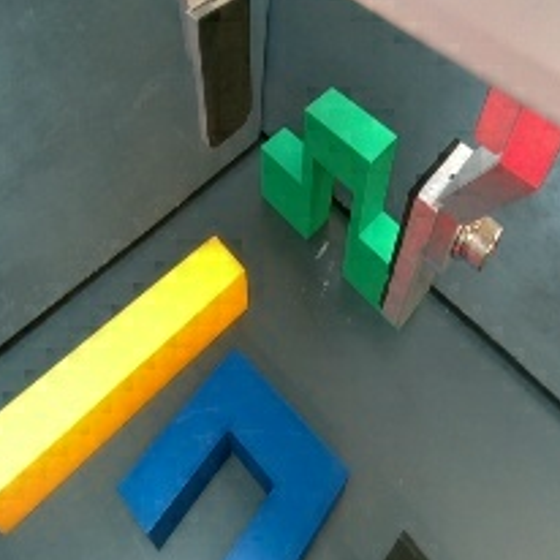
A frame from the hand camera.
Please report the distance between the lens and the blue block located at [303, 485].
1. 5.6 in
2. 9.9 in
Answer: 2
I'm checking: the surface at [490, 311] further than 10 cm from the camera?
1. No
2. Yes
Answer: 2
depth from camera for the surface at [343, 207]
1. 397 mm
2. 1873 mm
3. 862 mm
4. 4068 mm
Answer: 1
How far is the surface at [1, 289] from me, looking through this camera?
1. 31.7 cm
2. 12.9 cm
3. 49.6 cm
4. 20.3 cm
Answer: 1
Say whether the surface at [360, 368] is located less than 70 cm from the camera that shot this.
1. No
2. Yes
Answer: 2
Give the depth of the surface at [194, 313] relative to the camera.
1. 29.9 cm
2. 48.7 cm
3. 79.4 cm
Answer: 1
